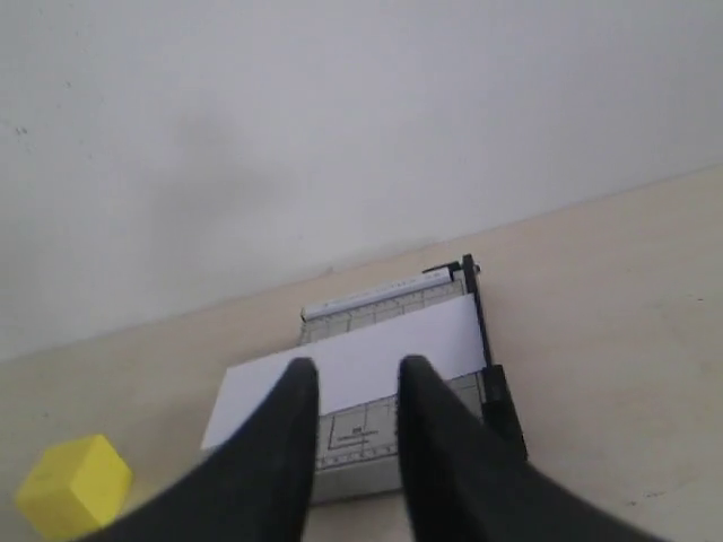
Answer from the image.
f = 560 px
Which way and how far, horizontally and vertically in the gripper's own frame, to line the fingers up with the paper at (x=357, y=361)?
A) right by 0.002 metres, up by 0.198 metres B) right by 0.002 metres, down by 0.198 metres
B)
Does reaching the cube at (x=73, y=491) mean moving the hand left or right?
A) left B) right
A)
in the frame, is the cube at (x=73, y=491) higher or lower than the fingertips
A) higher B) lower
B)
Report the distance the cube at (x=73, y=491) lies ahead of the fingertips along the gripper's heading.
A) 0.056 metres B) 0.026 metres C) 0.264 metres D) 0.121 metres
C)
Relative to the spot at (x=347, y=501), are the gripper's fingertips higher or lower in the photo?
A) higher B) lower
A)
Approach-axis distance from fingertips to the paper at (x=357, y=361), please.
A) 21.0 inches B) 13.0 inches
B)
